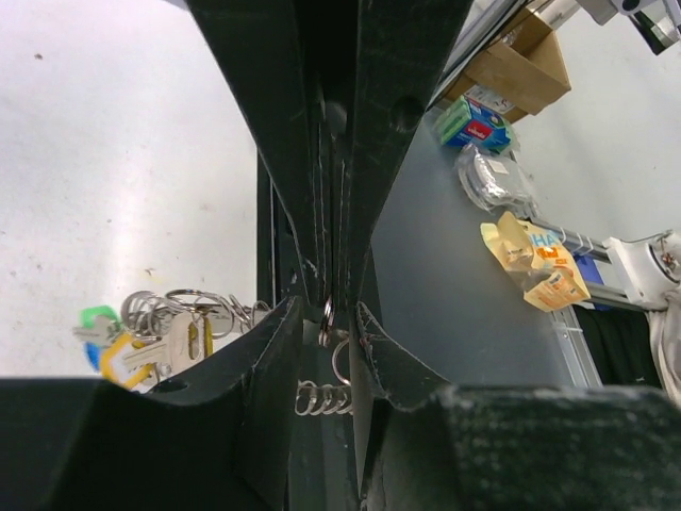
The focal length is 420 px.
1. What is the distance between the point at <567, 322> and the point at <329, 67>, measured point to point?
[1] 380 millimetres
[2] 546 millimetres
[3] 783 millimetres
3
2. In this image, which is closer: the point at <167, 54> or the point at <329, 67>?
[1] the point at <329, 67>
[2] the point at <167, 54>
1
3. Of the point at <586, 126> and the point at <19, 413>, which is a longer way from the camera?
[1] the point at <19, 413>
[2] the point at <586, 126>
2
4. If I'm looking through this camera, how far away is the point at <391, 59>?
[1] 47 millimetres
[2] 26 millimetres
[3] 85 millimetres
3
5. i need the depth for the point at <567, 322>
[1] 1523 millimetres
[2] 741 millimetres
2
6. What distance separates the point at <515, 325> from the camera?
[1] 920 millimetres
[2] 651 millimetres
[3] 461 millimetres
[4] 326 millimetres
2
